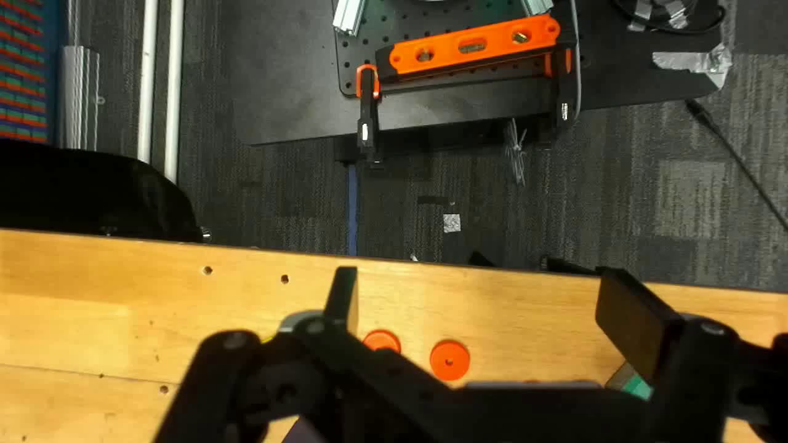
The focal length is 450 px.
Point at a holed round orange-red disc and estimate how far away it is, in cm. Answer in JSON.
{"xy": [450, 355], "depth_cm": 42.1}
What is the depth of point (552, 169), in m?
1.260
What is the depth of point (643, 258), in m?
1.252
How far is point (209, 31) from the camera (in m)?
1.350
